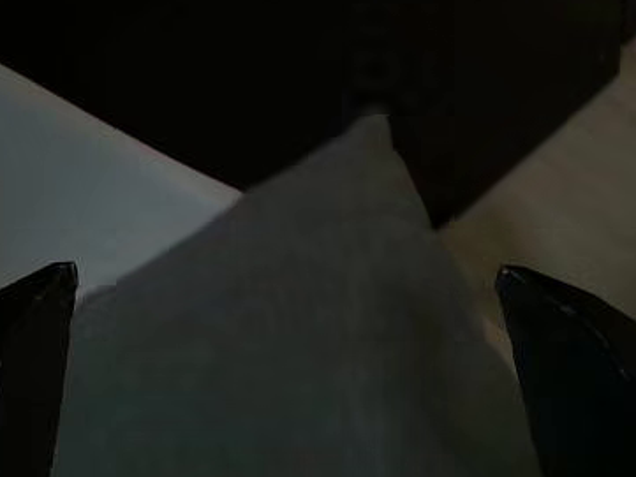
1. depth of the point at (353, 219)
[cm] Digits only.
35.4
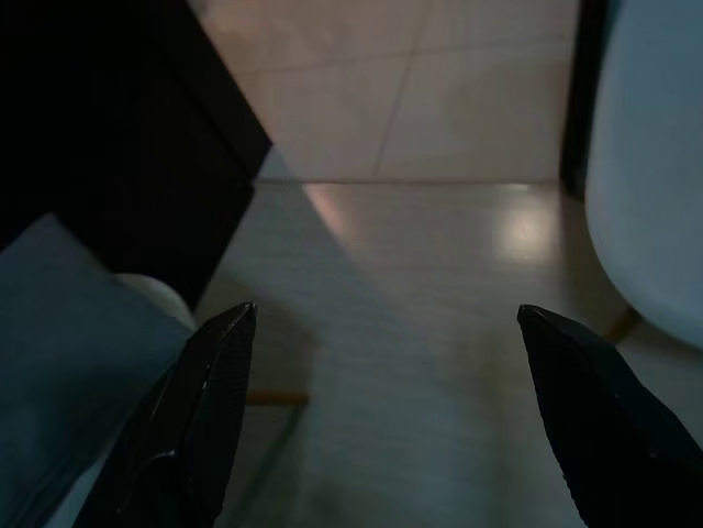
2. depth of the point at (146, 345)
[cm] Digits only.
41.0
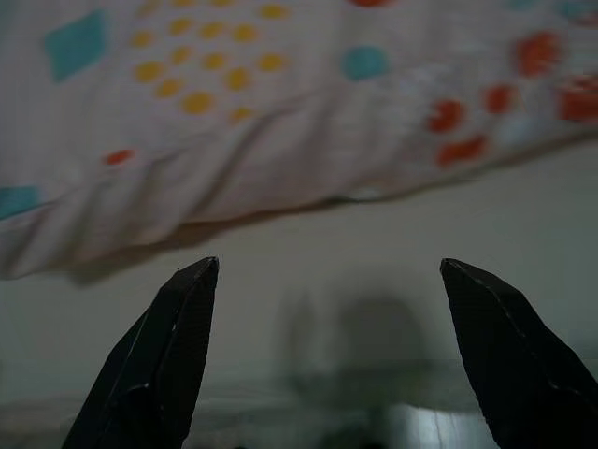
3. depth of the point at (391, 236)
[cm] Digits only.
28.8
